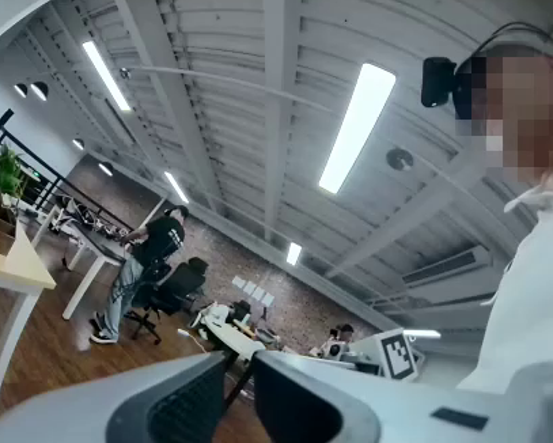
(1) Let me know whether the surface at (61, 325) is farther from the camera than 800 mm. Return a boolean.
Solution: True
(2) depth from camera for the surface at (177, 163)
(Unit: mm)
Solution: Roughly 4755 mm
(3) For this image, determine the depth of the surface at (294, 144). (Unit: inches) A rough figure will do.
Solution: Roughly 99 in
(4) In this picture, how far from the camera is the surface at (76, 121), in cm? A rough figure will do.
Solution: Roughly 378 cm
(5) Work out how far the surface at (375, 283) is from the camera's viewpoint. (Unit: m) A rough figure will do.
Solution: Roughly 4.20 m
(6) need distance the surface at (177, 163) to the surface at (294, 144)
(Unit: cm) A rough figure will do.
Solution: Roughly 352 cm
